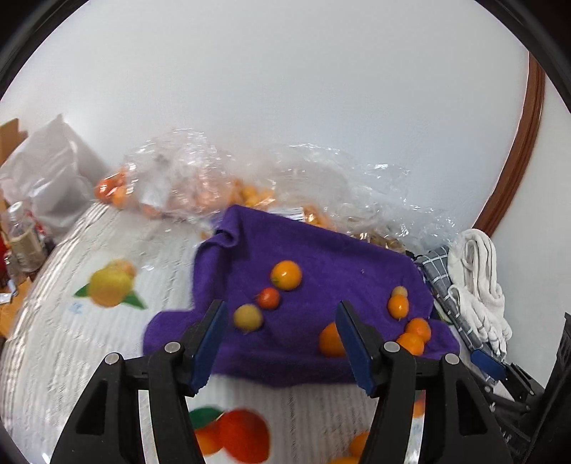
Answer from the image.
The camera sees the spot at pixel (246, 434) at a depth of 12.5 centimeters.
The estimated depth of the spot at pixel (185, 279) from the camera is 22.3 centimeters.
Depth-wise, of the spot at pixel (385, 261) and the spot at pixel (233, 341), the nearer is the spot at pixel (233, 341).
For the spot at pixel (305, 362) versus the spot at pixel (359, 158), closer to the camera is the spot at pixel (305, 362).
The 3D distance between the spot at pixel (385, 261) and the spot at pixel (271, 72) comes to 37.9 centimeters.
